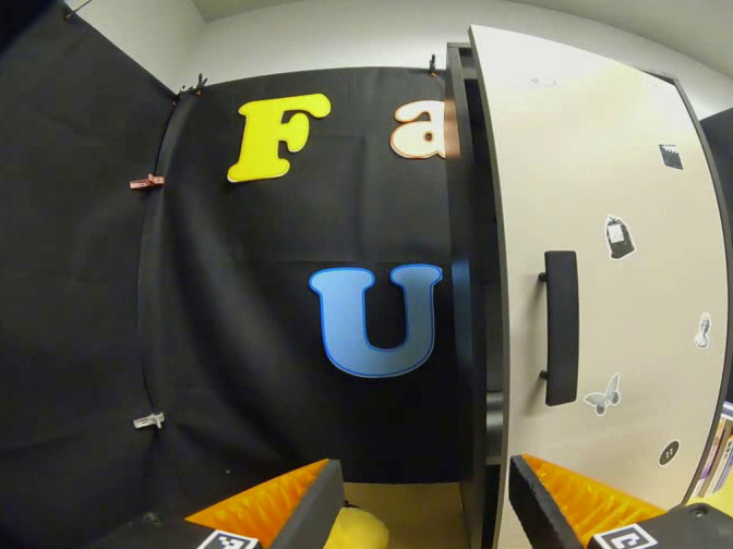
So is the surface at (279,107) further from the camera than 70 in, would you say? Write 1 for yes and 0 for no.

0

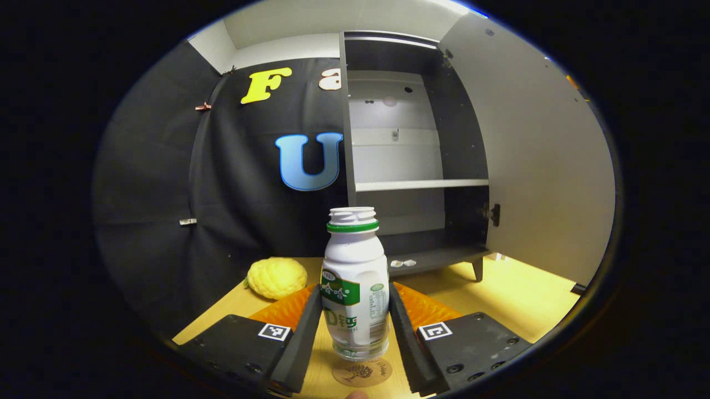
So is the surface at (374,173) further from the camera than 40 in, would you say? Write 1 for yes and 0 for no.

0

